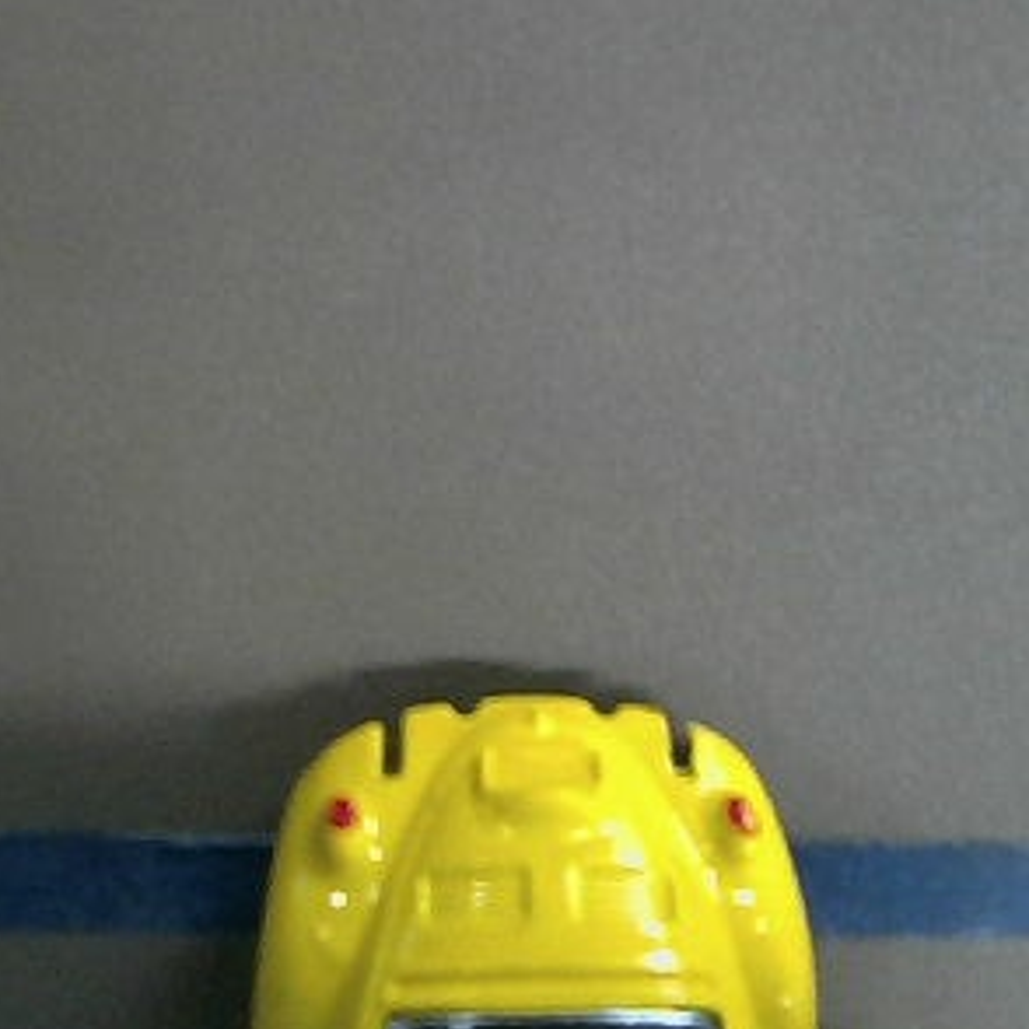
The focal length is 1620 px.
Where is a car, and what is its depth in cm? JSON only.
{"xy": [533, 1009], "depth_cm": 11.7}
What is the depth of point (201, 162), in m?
0.137
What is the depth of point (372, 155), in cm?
13.8
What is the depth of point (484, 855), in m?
0.122
